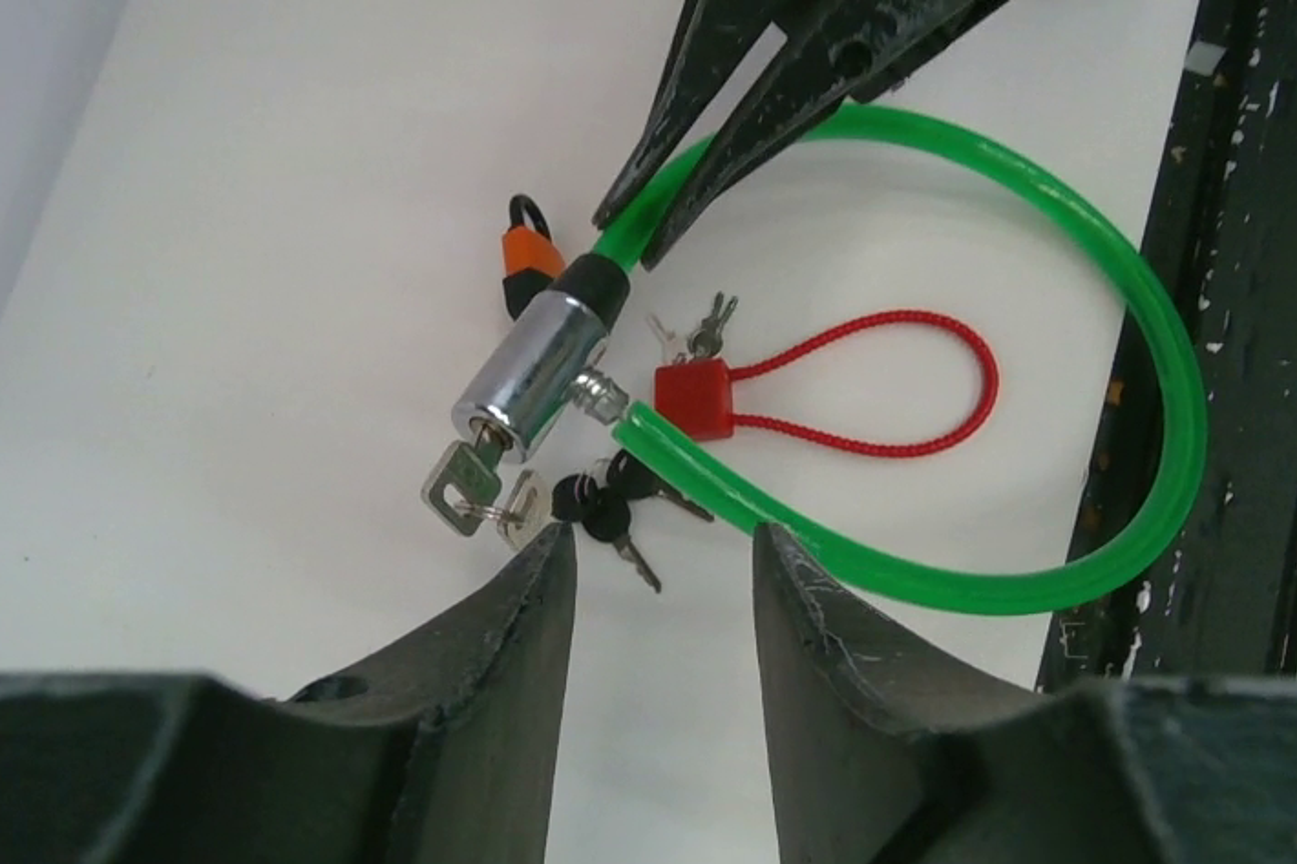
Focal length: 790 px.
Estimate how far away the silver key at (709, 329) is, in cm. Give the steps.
True span ≈ 3.3 cm
Endpoints: (699, 359), (722, 292)
Apparent span = √((722 - 699)² + (359 - 292)²) = 71 px
Depth = focal length · true span / apparent span = 790 · 3.3 / 71 = 36.7 cm
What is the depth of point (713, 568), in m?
0.34
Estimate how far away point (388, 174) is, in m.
0.45
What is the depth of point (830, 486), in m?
0.32
